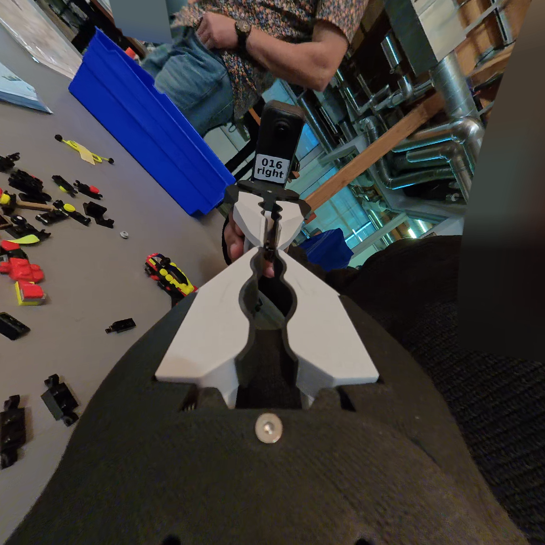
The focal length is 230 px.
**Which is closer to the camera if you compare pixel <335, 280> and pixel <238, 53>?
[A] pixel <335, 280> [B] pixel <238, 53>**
A

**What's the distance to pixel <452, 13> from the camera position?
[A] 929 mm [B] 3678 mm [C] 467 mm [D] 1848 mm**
D

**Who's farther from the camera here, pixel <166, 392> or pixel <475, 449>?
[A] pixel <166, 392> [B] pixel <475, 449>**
B

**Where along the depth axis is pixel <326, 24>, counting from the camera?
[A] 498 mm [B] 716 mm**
B

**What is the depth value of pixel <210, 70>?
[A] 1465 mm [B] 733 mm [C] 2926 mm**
B

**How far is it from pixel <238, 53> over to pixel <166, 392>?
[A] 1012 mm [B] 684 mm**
A

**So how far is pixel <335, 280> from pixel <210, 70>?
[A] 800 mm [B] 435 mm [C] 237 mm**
A

